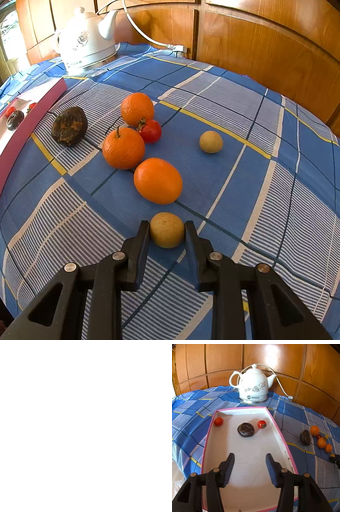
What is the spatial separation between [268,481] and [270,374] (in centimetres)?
54.2

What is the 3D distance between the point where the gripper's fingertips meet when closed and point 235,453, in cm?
6.5

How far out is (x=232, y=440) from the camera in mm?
206

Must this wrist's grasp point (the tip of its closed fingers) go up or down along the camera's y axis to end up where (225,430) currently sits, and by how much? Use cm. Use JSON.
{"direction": "up", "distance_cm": 3.8}

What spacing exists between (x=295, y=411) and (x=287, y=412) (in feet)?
0.205

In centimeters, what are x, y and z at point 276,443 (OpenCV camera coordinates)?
(5.6, 4.2, 20.8)

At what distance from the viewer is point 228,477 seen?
70 mm

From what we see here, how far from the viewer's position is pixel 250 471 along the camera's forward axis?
0.149 m

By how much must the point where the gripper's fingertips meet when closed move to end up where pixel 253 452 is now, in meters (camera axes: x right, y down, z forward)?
(0.004, 0.014, 0.058)

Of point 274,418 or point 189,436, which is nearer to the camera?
point 189,436

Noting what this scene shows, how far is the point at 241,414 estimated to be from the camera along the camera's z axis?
0.292 metres

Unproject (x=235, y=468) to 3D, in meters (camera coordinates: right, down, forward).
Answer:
(-0.042, 0.088, 0.150)

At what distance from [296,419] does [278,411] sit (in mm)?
90

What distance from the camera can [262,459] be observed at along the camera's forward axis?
6.76 inches

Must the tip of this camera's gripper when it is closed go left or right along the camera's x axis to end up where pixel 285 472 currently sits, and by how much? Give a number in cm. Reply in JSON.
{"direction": "right", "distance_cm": 4.2}

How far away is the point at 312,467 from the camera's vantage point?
0.526 feet

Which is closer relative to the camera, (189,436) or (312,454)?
(189,436)

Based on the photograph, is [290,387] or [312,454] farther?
[290,387]

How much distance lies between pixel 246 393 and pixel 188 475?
1.238 ft

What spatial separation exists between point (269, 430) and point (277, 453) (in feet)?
0.265

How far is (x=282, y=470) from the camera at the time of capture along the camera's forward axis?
0.244 ft

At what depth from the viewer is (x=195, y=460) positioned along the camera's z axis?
0.145 metres

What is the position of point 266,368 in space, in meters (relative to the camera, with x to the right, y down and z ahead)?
(0.073, -0.383, 0.402)

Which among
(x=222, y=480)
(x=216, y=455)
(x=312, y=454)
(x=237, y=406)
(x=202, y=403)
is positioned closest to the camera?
(x=222, y=480)

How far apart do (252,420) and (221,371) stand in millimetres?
551

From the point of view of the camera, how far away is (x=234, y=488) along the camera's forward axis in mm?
118

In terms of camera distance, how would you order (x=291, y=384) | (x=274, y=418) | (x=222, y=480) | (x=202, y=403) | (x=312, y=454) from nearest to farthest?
(x=222, y=480)
(x=312, y=454)
(x=274, y=418)
(x=202, y=403)
(x=291, y=384)
